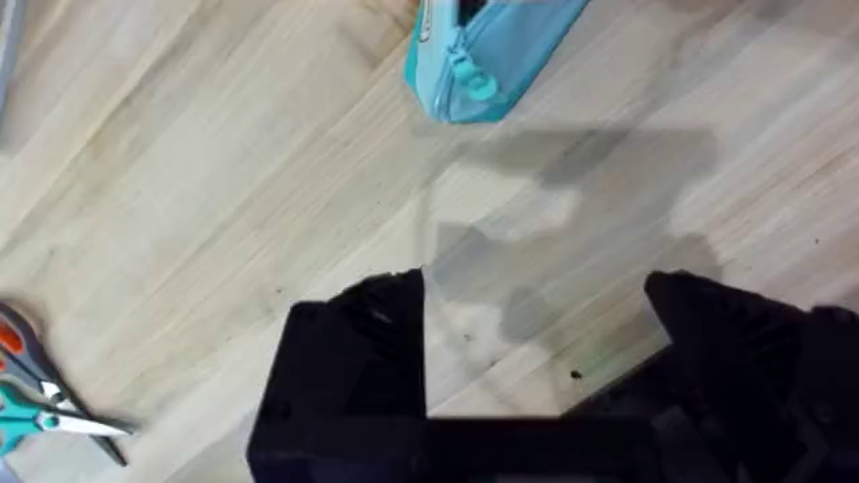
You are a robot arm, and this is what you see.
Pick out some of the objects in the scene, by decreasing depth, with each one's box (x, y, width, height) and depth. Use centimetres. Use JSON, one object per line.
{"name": "teal scissors", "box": [0, 301, 128, 165], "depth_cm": 46.2}
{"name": "blue pencil case", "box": [405, 0, 183, 123], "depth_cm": 25.9}

